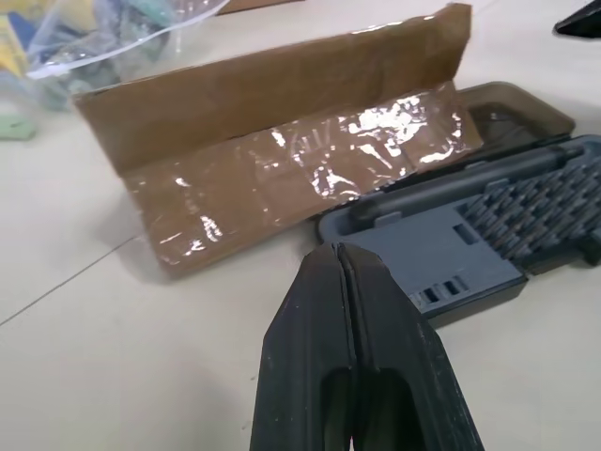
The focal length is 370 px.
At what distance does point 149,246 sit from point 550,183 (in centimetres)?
23.5

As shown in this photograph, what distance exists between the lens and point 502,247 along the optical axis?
0.598ft

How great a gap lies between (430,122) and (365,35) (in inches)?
2.87

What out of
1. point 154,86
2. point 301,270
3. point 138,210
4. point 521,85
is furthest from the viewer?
point 521,85

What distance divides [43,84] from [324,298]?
1.295 ft

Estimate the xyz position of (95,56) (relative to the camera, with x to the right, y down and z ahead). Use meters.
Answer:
(-0.184, -0.154, 0.331)

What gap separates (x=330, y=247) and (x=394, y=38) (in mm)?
156

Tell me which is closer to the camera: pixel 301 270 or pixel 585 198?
pixel 301 270

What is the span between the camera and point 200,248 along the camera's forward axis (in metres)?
0.204

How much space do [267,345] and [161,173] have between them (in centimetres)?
16.2

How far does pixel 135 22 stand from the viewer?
37.9cm

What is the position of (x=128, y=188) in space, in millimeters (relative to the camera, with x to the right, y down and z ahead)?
(-94, -21, 202)

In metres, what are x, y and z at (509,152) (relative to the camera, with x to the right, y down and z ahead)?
(0.139, -0.050, 0.243)

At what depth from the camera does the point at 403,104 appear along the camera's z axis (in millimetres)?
231

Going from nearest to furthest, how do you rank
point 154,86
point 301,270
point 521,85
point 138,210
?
point 301,270 → point 154,86 → point 138,210 → point 521,85

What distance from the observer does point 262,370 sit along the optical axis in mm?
61

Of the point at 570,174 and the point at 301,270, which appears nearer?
the point at 301,270

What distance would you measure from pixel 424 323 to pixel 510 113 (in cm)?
26.8

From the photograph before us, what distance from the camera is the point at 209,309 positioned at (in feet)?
0.612

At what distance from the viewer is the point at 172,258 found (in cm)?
20.3

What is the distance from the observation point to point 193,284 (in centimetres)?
19.8

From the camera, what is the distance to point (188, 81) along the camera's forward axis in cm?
17.0

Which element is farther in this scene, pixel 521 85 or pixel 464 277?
pixel 521 85
